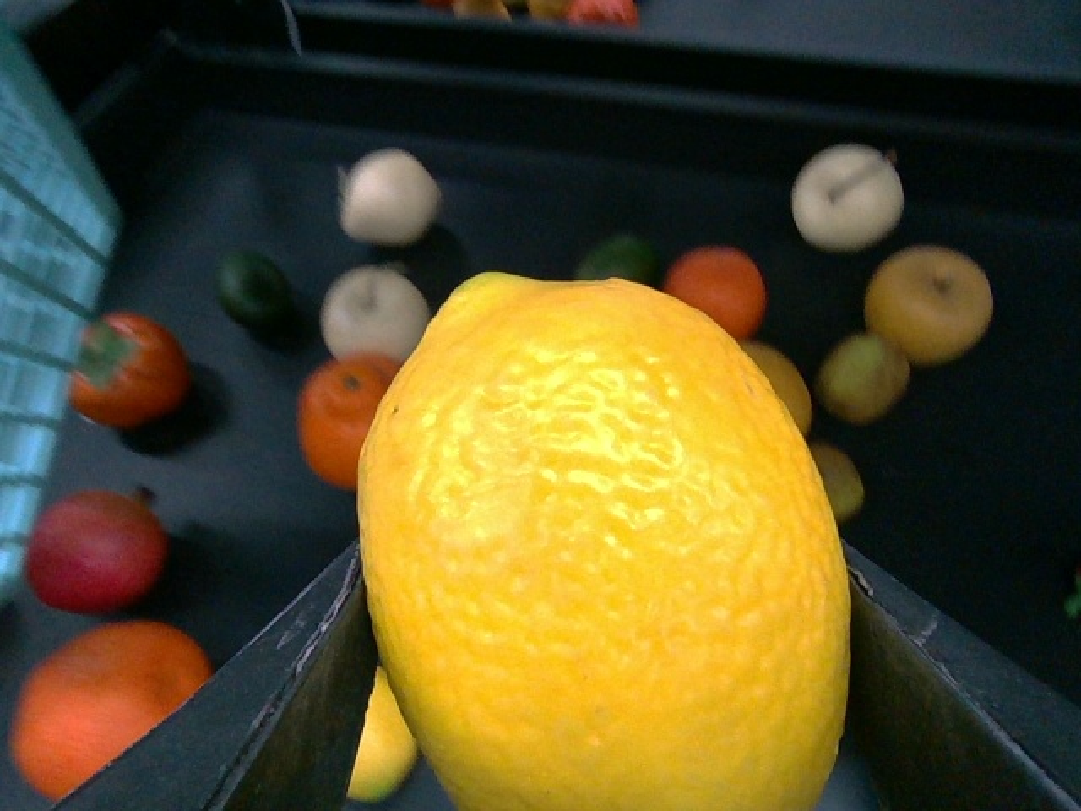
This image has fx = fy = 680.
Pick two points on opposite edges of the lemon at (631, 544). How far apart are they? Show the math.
Actual size ≈ 6.0 cm
Edge pixels: (360, 538), (841, 550)
Apparent size = sqrt((841 - 360)^2 + (550 - 538)^2) = 481 px
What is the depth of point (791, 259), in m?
0.601
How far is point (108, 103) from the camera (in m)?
0.667
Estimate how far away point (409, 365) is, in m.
0.089
